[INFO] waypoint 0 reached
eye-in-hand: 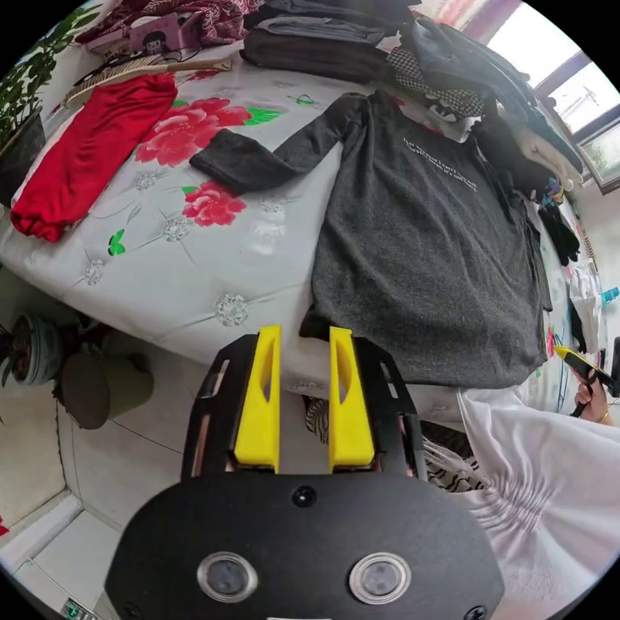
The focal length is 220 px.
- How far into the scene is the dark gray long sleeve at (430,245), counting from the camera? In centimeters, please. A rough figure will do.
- 28 cm
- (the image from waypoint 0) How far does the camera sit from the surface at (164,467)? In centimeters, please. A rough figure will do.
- 76 cm
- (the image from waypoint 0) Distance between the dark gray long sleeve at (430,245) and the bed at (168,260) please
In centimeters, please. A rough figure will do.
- 34 cm
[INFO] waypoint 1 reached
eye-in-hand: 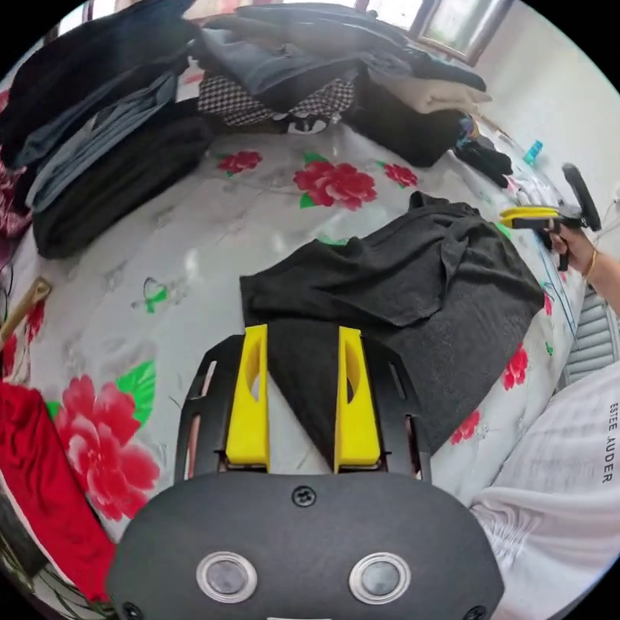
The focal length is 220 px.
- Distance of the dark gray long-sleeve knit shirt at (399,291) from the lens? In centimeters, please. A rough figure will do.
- 27 cm
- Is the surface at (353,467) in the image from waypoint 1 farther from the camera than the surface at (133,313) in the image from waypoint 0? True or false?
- false
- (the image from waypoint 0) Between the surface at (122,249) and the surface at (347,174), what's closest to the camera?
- the surface at (122,249)
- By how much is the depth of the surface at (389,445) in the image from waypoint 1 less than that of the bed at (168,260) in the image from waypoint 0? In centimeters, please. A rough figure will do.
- 15 cm
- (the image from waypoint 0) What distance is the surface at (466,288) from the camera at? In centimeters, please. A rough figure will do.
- 27 cm
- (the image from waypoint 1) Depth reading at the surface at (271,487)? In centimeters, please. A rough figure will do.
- 4 cm
